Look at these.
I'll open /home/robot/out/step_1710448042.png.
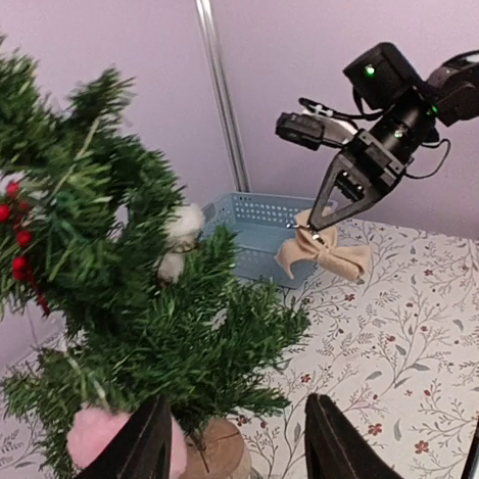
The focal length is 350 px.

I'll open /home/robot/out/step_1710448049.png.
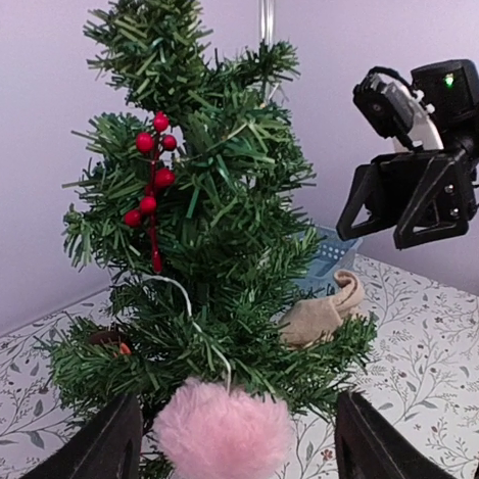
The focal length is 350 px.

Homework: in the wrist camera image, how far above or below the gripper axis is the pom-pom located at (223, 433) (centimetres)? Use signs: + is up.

-4.0

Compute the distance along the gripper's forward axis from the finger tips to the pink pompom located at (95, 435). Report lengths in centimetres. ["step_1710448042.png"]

2.1

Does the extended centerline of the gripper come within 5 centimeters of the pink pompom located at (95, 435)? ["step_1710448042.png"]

No.

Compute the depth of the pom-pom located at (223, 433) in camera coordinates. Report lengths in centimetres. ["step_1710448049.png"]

12.6

